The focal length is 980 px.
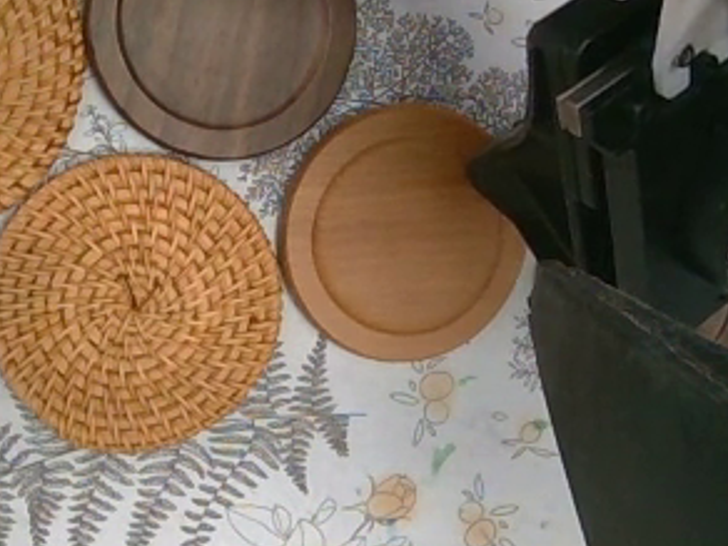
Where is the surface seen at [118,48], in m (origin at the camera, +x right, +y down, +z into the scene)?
(-0.078, -0.071, 0.300)

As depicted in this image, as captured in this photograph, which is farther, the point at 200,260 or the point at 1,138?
the point at 200,260

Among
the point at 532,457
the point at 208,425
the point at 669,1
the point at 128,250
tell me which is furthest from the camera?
the point at 532,457

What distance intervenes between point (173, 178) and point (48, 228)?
0.141ft

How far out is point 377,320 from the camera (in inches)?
13.61

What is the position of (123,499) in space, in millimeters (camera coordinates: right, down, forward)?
(-82, 77, 335)

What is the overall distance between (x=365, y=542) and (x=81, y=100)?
18.7 centimetres

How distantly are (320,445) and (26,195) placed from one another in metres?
0.135

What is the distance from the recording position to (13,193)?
299 millimetres

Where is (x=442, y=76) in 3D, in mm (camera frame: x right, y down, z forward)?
(27, -69, 343)

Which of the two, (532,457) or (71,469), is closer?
(71,469)

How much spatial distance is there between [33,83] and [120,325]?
0.083 metres

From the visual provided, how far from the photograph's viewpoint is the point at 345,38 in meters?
0.323

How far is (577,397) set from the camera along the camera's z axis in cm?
13.8

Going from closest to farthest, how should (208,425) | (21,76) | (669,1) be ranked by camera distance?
(669,1)
(21,76)
(208,425)

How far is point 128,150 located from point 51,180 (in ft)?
0.089

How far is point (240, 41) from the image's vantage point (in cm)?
31.2

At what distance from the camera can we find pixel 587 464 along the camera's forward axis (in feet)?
0.440

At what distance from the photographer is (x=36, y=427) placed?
32.1 centimetres

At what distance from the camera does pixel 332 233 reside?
33.5 centimetres

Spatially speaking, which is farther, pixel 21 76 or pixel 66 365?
pixel 66 365

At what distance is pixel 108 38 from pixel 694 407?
0.793 feet

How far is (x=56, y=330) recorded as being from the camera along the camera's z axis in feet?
1.022
